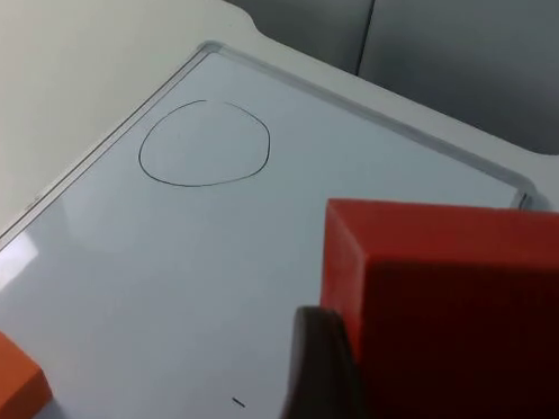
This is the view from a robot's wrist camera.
> Give me the depth of the hand-drawn circle.
a: 37.2 centimeters b: 71.2 centimeters c: 19.5 centimeters
b
> the hand-drawn circle broader than 30 centimeters
a: No b: Yes
a
> Work out which of the matte orange cube at pixel <0, 384> and the glossy whiteboard is closer to the camera.
a: the glossy whiteboard b: the matte orange cube
b
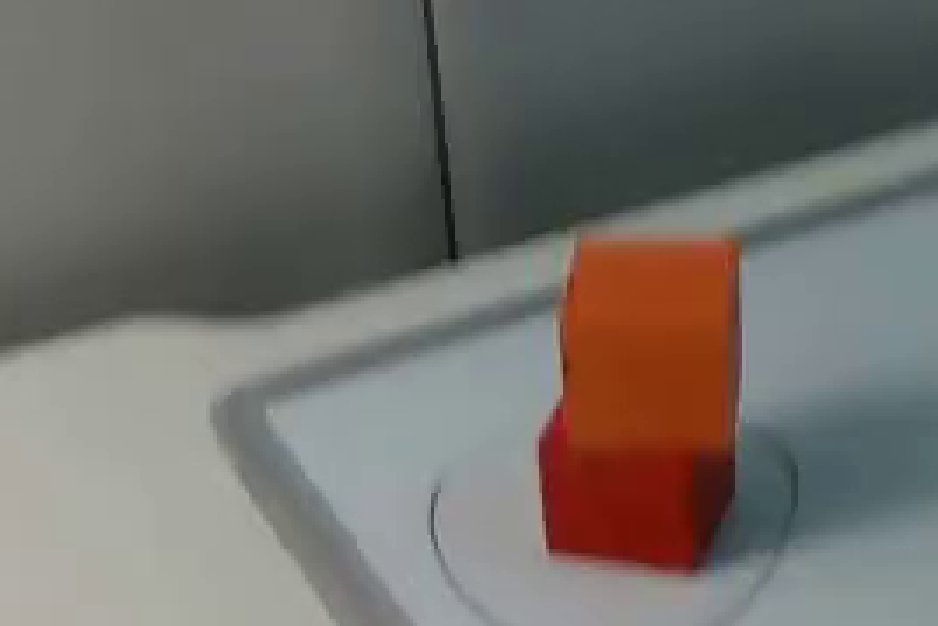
> Give me the depth of the hand-drawn circle.
a: 66.7 centimeters b: 492.9 centimeters c: 129.9 centimeters d: 253.0 centimeters
a
> the matte orange cube at pixel <652, 306> broader than 9 centimeters
a: No b: Yes
a
